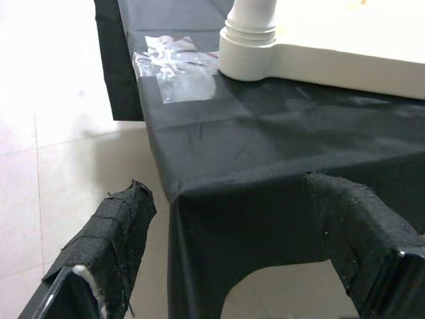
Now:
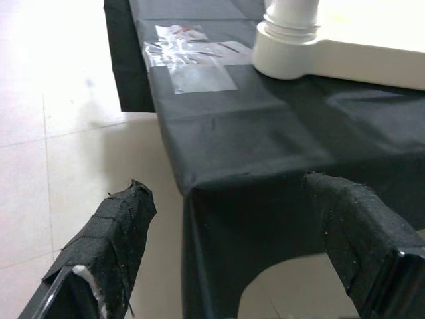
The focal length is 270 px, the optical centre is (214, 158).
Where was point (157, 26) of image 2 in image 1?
[146, 37]
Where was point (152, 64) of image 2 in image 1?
[141, 74]
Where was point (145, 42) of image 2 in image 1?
[135, 52]
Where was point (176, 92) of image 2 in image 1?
[164, 102]
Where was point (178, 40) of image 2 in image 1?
[167, 51]
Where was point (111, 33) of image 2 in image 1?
[102, 43]
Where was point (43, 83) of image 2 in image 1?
[34, 93]
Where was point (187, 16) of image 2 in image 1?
[176, 27]
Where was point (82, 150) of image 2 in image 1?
[73, 160]
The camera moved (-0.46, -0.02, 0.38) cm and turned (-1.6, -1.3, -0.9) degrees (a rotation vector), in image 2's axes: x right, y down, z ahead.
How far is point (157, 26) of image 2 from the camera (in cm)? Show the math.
Match in image 1: (146, 37)
Lens distortion: small
With the camera's turn undone = (146, 37) rotated by (1.6, 1.3, 0.9) degrees = (154, 27)
Parallax in x = 154 − 157 = -3 px, too small to triangulate
Depth ≈ 32.7 cm
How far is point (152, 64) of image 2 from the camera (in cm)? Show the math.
Match in image 1: (141, 74)
Lens distortion: small
With the camera's turn undone = (141, 74) rotated by (1.6, 1.3, 0.9) degrees = (148, 65)
Parallax in x = 148 − 152 = -4 px, too small to triangulate
Depth ≈ 26.5 cm
